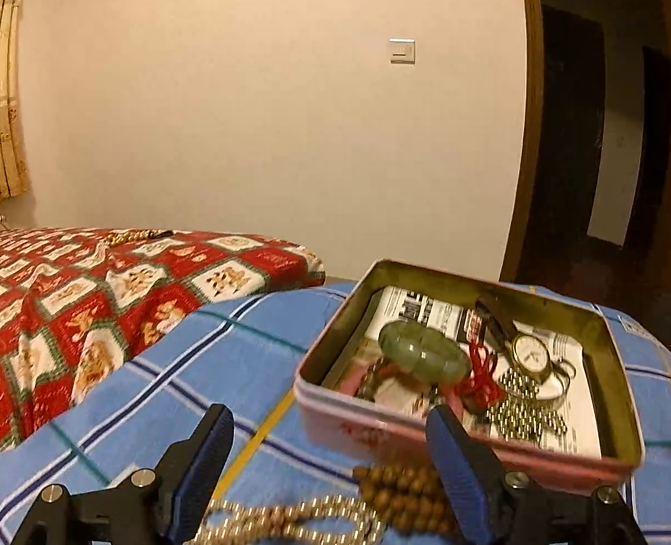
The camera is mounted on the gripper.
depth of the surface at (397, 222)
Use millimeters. 1317 mm
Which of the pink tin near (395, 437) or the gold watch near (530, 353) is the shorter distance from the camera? The pink tin
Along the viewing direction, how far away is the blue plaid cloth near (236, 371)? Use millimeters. 220 mm
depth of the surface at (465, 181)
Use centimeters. 116.9 cm
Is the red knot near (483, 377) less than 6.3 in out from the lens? No
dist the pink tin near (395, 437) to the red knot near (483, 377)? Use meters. 0.090 m
